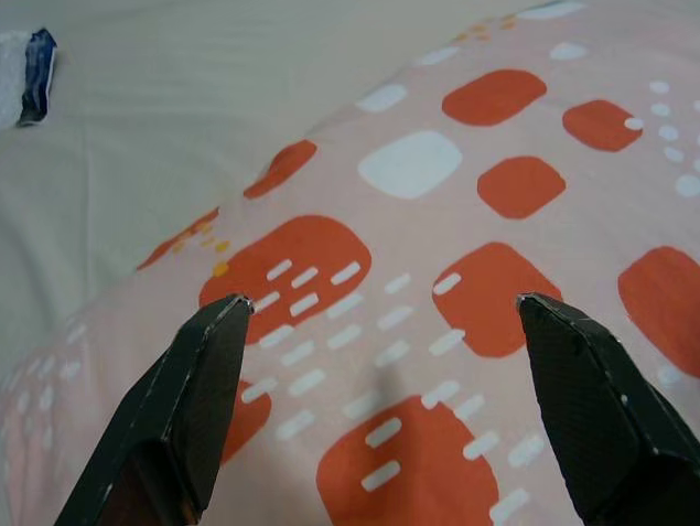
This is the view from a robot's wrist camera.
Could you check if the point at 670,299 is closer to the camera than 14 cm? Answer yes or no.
no
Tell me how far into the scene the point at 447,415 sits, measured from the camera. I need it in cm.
18.4 cm
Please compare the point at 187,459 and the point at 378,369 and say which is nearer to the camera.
the point at 187,459
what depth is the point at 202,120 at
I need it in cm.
50.3 cm
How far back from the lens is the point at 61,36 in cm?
63.5 cm
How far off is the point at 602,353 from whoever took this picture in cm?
7.6 cm
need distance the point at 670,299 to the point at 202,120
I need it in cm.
47.2 cm
